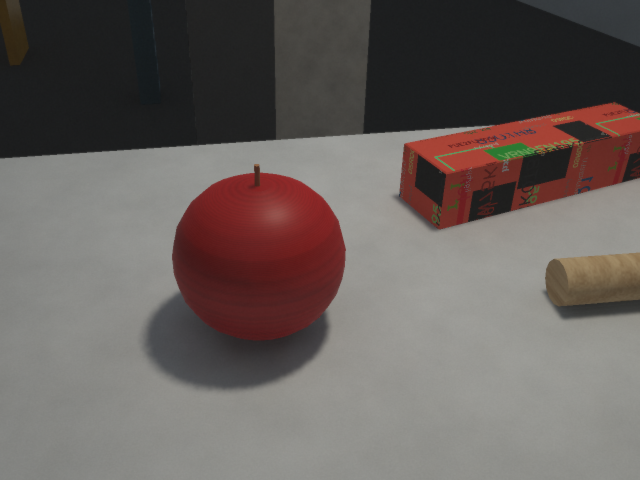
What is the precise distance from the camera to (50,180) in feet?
1.52

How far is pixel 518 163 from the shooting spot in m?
0.42

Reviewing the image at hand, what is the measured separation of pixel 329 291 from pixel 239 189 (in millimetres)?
61

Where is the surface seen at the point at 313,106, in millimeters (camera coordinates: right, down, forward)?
(-20, -401, 2017)

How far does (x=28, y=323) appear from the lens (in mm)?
336

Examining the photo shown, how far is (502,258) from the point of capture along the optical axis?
1.291 ft

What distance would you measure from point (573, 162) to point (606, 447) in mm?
220

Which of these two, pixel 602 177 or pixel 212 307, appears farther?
pixel 602 177

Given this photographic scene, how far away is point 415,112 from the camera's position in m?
2.75

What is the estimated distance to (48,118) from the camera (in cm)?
262.5

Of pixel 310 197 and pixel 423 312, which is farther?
pixel 423 312

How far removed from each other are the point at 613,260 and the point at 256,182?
190 mm

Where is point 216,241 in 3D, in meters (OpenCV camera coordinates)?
(-0.044, 0.001, 0.286)

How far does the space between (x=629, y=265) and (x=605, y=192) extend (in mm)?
133

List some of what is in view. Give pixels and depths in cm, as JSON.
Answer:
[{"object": "box", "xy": [520, 163], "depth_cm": 42.1}]

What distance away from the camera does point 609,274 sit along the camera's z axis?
0.34 m

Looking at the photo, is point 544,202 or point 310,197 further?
point 544,202

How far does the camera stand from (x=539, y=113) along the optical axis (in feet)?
9.10
